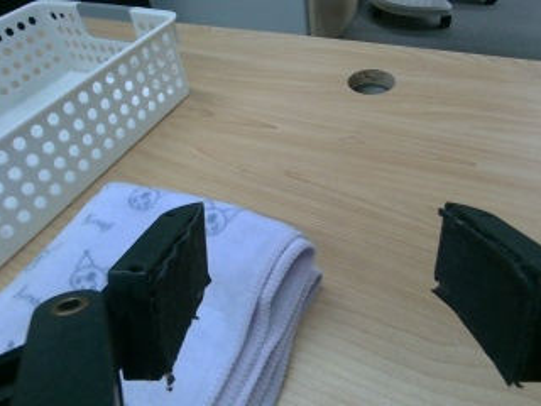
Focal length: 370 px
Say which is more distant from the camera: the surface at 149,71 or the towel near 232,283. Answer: the surface at 149,71
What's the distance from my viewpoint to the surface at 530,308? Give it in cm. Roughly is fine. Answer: about 6 cm
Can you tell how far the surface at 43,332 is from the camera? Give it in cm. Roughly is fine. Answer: about 6 cm
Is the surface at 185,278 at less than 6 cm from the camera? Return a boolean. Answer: false
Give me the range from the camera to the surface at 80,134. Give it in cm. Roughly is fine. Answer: about 30 cm
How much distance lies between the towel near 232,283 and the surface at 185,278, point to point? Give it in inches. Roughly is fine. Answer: about 5 in
